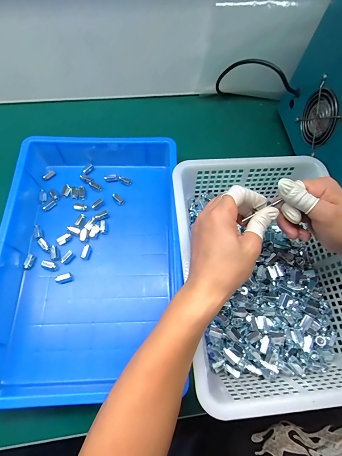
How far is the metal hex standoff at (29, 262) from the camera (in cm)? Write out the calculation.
Edges: (32, 254), (25, 269)
Physical size ≈ 2.5 cm
Size in pixels = √((32 − 25)² + (269 − 254)²) = 17 px
Focal length ≈ 250 px
Distance from the camera = focal length × physical size / size in pixels = 250 × 2.5 / 17 = 36.8 cm
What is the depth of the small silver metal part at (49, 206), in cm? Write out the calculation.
Edges: (43, 210), (55, 200)
Physical size ≈ 2.6 cm
Size in pixels = √((55 − 43)² + (210 − 200)²) = 16 px
Distance from the camera = focal length × physical size / size in pixels = 250 × 2.6 / 16 = 40.6 cm
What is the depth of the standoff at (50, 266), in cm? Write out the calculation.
Edges: (40, 263), (57, 268)
Physical size ≈ 2.5 cm
Size in pixels = √((57 − 40)² + (268 − 263)²) = 18 px
Distance from the camera = focal length × physical size / size in pixels = 250 × 2.5 / 18 = 34.7 cm
